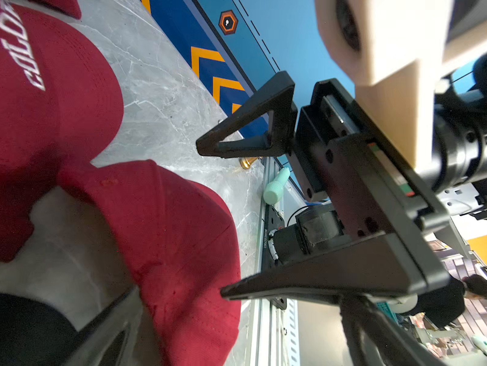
With two side-by-side cameras at this spot, which would have the bigger pixel offset between views: the teal handle located at x=275, y=187 or the red COLORADO cap located at x=41, y=108?

the red COLORADO cap

If the camera's near clipping plane were pushed steadily outward, which of the red COLORADO cap located at x=41, y=108 or the teal handle located at x=275, y=187 would get clipped first?

the red COLORADO cap

Would it be a mistake to describe the teal handle located at x=275, y=187 as being to the right of the red COLORADO cap located at x=41, y=108 in this photo?

no

Seen from the camera, which direction should I sweep my arm to get from the teal handle located at x=275, y=187 over to the red COLORADO cap located at x=41, y=108: right or left?

left

If the picture were mirrored top-to-bottom, would the red COLORADO cap located at x=41, y=108 then sit nearer the bottom edge than the teal handle located at x=275, y=187?

yes

